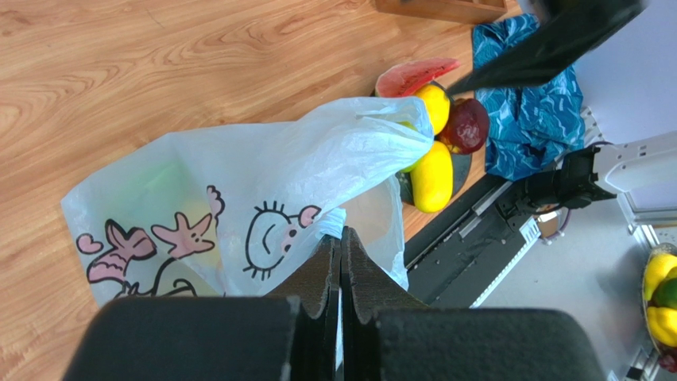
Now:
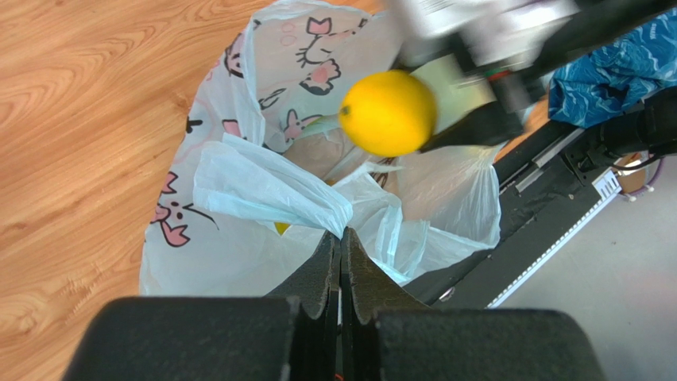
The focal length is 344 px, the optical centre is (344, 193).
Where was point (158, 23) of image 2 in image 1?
[123, 63]
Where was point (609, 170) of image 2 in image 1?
[532, 217]
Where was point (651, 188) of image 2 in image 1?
[562, 233]
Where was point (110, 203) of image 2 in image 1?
[55, 255]
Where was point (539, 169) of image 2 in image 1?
[477, 217]
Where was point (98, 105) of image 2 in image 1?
[48, 147]
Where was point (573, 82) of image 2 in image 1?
[504, 141]
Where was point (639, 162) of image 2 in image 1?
[552, 210]
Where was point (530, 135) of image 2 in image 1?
[470, 186]
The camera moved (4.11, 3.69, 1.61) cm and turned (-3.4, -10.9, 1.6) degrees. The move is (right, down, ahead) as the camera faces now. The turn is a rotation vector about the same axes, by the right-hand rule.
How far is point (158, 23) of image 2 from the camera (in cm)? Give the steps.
Same point in image 1: (123, 63)
Lens distortion: small
Without the rotation = (123, 63) rotated by (3.4, 10.9, -1.6) degrees = (199, 58)
Parallax in x = 199 − 158 = 41 px
Pixels from centre = 199 − 344 = -145 px
Depth = (focal length × move right − pixels from centre × move ahead) / parallax = (344 × 4.11 − (-145) × 1.61) / 41 = (1413.84 − (-233.45)) / 41 = 1647.29 / 41 = 40.2 cm
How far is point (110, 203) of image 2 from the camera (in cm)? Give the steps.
Same point in image 1: (55, 255)
Lens distortion: small
Without the rotation = (55, 255) rotated by (3.4, 10.9, -1.6) degrees = (155, 234)
Parallax in x = 155 − 110 = 45 px
Pixels from centre = 155 − 344 = -189 px
Depth = (focal length × move right − pixels from centre × move ahead) / parallax = (344 × 4.11 − (-189) × 1.61) / 45 = (1413.84 − (-304.29)) / 45 = 1718.13 / 45 = 38.2 cm
